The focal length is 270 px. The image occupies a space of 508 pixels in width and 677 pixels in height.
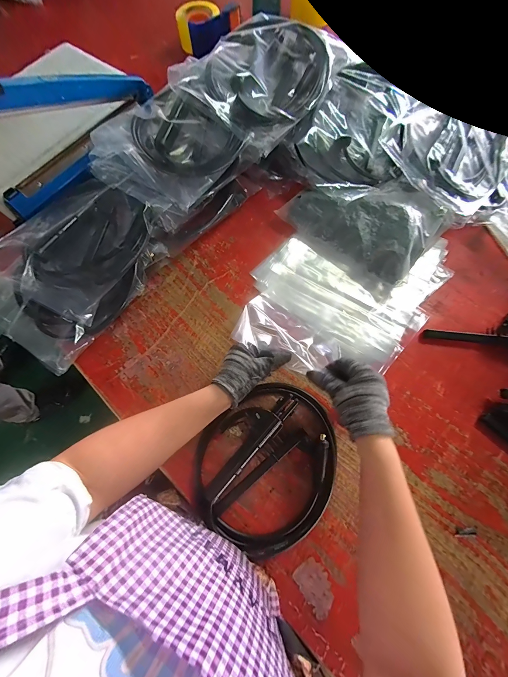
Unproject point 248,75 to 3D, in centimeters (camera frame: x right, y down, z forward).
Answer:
(-1.0, -48.7, 50.6)

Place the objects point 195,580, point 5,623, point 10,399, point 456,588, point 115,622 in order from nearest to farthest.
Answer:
point 5,623, point 115,622, point 195,580, point 456,588, point 10,399

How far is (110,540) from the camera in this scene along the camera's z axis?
225mm

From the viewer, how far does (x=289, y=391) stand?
0.471 metres

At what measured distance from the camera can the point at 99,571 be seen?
202 millimetres

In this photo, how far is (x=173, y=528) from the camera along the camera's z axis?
0.899 feet

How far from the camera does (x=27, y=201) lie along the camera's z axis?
1.732ft

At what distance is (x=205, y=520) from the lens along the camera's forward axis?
0.389 meters

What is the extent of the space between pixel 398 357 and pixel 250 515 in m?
0.357

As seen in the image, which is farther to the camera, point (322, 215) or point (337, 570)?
point (322, 215)

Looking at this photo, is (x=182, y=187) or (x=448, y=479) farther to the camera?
(x=182, y=187)

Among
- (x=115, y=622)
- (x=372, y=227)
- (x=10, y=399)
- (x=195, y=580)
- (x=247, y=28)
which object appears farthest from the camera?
(x=10, y=399)

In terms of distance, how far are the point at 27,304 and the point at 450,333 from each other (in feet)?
2.496

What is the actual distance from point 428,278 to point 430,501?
38.8cm

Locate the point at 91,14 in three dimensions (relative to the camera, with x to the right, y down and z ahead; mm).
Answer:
(-534, -1067, 898)

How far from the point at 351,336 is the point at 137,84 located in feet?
2.325

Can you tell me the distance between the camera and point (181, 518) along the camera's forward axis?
0.970 feet

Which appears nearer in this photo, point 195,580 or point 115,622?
point 115,622

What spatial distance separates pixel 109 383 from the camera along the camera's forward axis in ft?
1.567

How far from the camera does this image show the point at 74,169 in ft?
1.843

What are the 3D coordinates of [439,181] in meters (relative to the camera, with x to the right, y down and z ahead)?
(0.363, -0.307, 0.533)

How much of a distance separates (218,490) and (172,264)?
1.377 feet

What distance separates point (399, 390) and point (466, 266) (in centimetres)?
30.0
